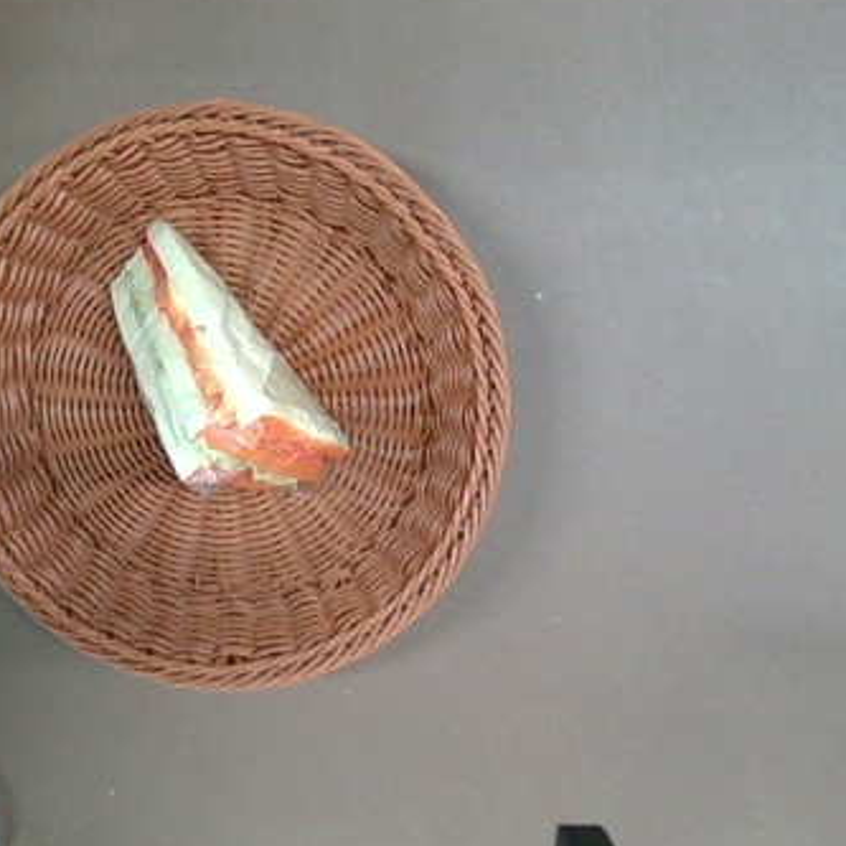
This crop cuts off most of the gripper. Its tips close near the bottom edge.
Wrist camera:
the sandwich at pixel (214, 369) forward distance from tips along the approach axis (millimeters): 289
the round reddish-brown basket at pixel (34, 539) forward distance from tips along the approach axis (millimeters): 378
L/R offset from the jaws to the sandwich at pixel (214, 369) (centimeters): 4.4 to the left
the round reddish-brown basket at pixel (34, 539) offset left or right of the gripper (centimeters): 15.5 to the left
